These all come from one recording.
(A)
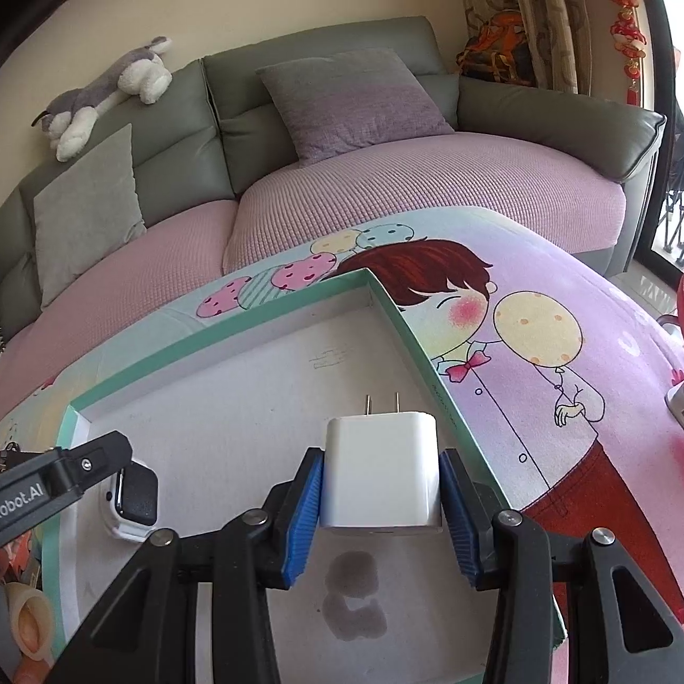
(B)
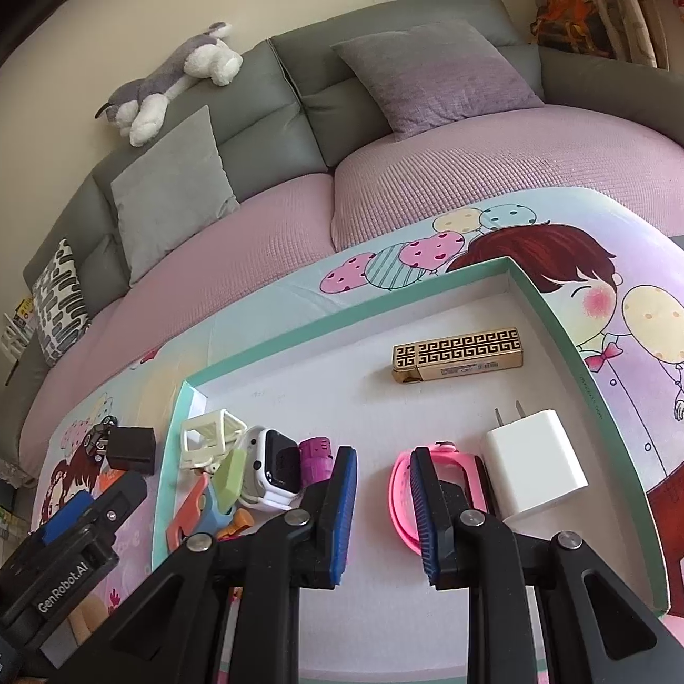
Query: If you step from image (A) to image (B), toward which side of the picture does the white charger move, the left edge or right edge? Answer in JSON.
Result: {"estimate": "right edge"}
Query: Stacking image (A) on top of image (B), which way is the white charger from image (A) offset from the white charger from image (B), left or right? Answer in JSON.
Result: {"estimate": "left"}
